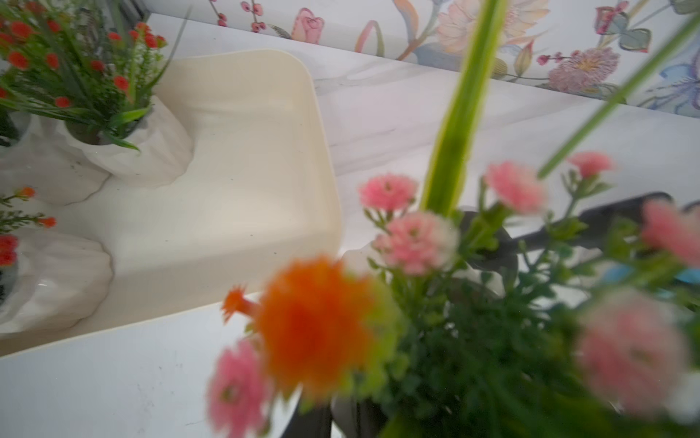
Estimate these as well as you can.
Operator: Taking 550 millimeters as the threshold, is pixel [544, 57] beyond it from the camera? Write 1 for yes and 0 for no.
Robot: 0
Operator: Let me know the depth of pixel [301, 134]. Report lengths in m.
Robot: 0.343 meters
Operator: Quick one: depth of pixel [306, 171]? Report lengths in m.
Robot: 0.329 meters
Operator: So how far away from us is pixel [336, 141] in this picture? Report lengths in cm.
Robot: 34.8 centimeters
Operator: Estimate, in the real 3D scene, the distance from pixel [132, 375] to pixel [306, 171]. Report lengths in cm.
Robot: 27.8 centimeters
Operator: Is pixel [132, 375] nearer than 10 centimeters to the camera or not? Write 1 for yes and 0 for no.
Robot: 0
